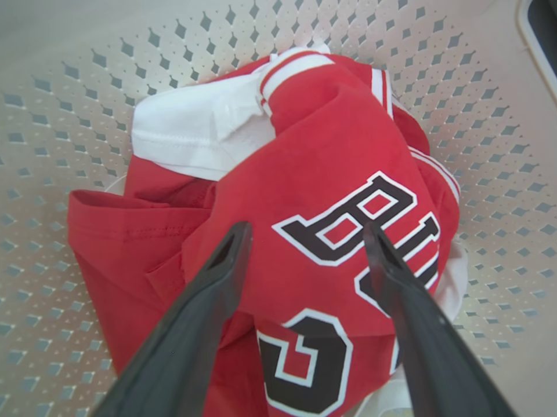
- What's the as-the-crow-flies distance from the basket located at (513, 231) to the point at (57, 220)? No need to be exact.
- ~276 mm
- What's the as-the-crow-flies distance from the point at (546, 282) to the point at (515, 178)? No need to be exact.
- ~61 mm
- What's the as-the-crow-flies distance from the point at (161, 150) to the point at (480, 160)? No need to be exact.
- ~196 mm
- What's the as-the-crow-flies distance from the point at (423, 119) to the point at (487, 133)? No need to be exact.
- ~44 mm
